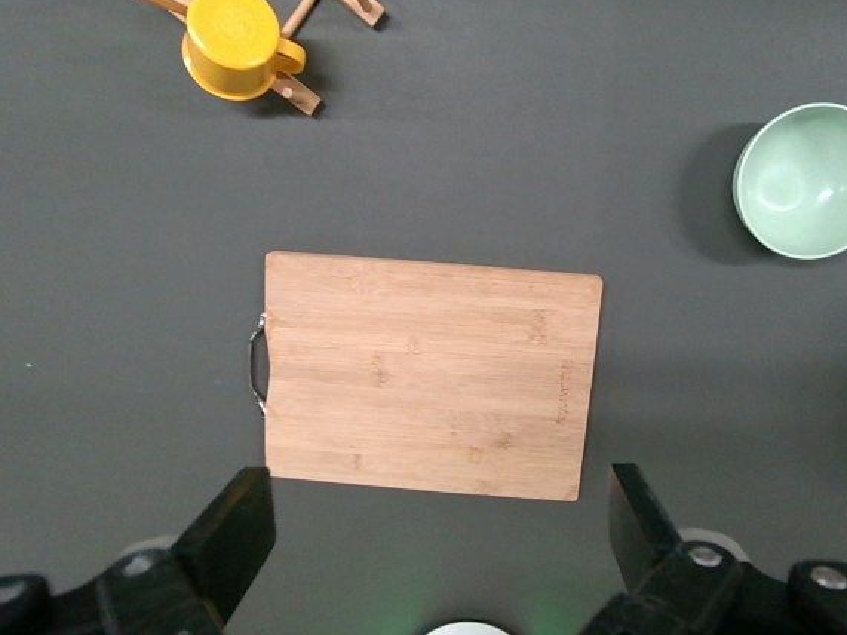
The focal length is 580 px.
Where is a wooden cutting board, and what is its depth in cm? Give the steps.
Pixel: (423, 374)
Endpoints: (271, 364), (589, 388)
Size in the image = √((589 - 271)² + (388 - 364)²) = 319 px
Actual size ≈ 32.3 cm
Depth = focal length × actual size / size in the image = 580 × 32.3 / 319 = 58.7 cm
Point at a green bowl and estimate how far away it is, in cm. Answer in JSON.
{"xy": [812, 183], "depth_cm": 54.1}
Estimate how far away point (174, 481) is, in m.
0.62
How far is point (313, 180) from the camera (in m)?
0.56
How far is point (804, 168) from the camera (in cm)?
53.9
